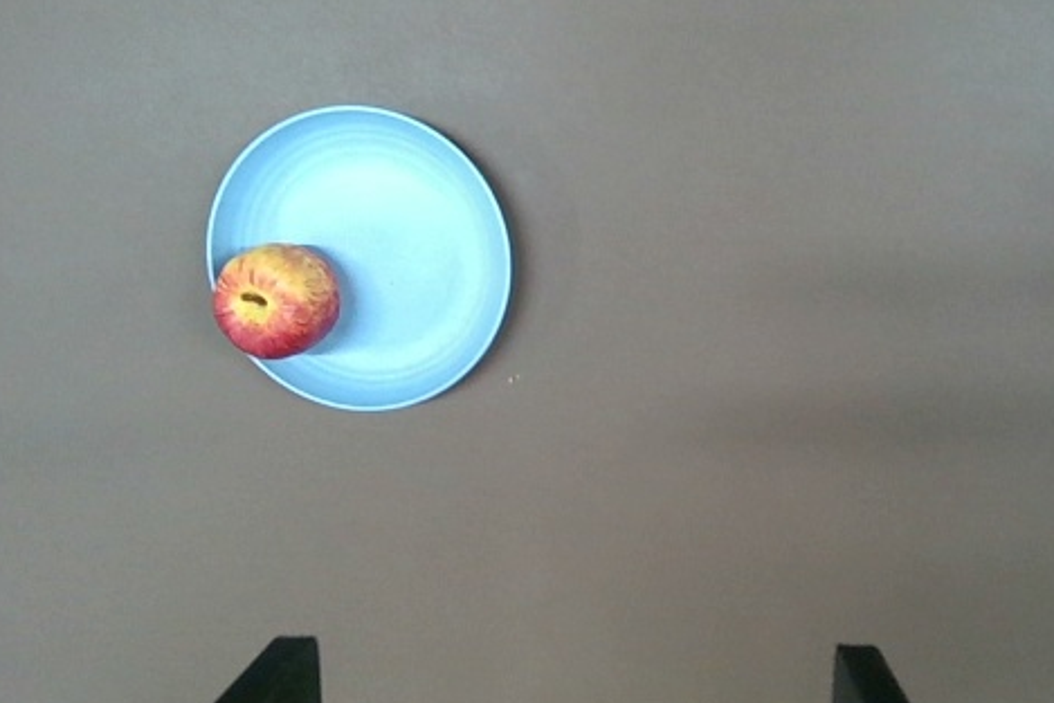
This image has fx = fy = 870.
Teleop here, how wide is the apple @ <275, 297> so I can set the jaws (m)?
0.073 m.
